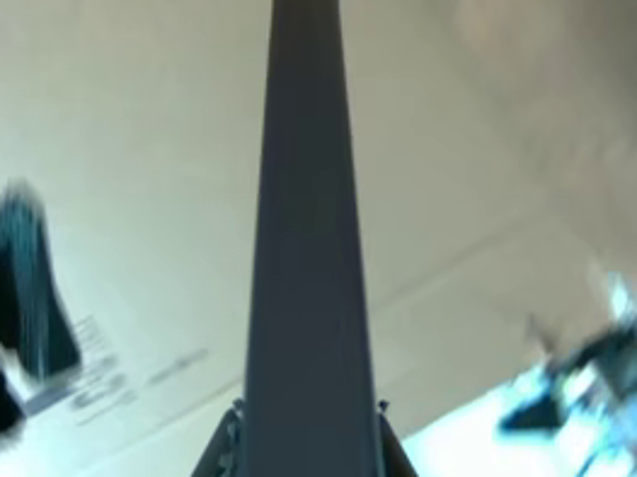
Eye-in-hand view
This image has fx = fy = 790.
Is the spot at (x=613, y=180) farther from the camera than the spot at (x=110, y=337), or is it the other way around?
The spot at (x=110, y=337)
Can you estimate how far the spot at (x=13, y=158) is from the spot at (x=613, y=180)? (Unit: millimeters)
730 mm
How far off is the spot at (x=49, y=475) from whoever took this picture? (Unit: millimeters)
996 mm
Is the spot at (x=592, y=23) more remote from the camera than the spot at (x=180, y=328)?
No
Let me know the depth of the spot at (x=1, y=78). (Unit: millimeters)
964 mm
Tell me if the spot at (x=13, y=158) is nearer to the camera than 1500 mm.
Yes
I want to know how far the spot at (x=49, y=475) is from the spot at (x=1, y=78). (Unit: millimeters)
493 mm
